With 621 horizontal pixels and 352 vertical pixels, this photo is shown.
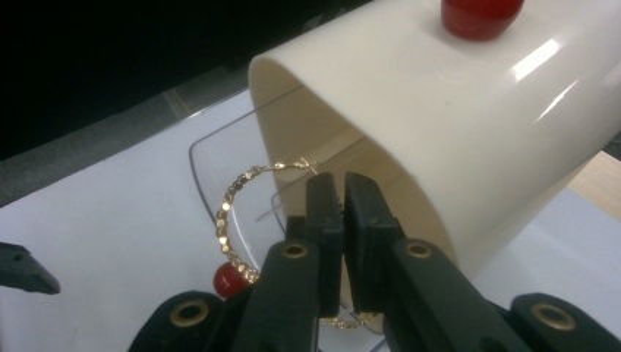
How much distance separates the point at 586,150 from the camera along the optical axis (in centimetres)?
12.0

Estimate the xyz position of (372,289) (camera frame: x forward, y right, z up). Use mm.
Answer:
(76, 15, -27)

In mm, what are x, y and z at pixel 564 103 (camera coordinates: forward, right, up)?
(107, 86, 25)

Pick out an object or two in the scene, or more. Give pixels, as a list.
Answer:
- gold hoop earring (224, 211)

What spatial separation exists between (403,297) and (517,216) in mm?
71

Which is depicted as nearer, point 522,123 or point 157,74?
point 522,123

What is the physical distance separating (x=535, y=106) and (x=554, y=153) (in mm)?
19

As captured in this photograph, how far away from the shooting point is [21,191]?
1.082m

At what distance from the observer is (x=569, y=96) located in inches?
4.22

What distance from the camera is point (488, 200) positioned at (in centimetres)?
9.4

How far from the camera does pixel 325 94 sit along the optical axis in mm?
101

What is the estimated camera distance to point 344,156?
239 mm

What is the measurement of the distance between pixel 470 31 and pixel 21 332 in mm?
382

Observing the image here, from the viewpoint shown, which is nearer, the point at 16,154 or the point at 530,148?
the point at 530,148

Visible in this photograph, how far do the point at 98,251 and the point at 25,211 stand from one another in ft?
0.345

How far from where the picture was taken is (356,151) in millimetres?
247

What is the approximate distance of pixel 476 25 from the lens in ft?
0.351

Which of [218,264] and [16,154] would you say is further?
[16,154]
